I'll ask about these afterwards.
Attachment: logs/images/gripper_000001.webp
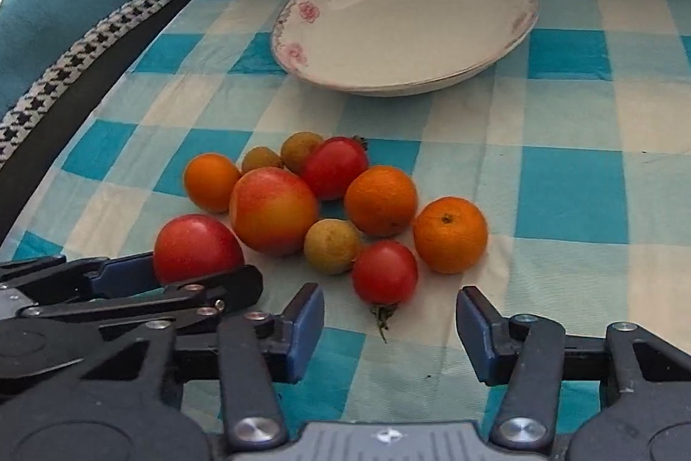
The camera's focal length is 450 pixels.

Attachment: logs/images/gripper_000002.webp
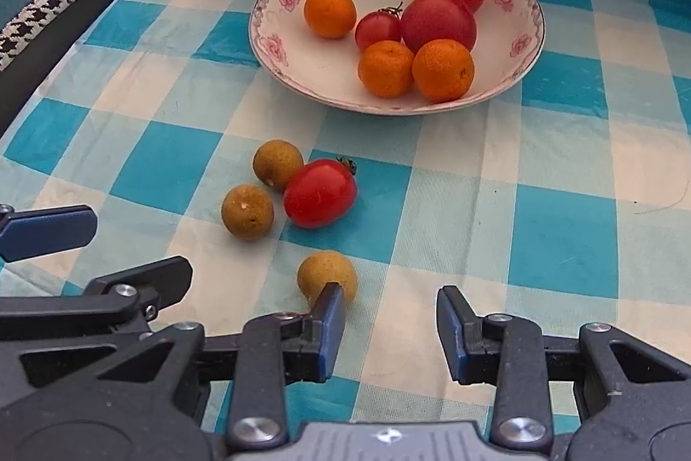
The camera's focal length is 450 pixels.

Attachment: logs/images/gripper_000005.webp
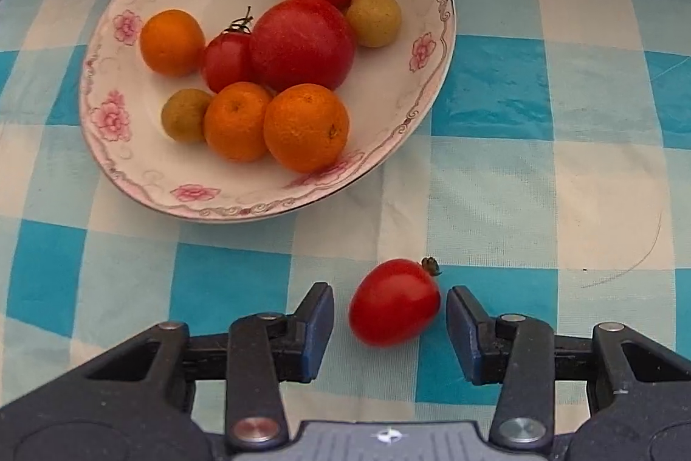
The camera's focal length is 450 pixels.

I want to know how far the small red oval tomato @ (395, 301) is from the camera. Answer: Its depth is about 13.6 centimeters.
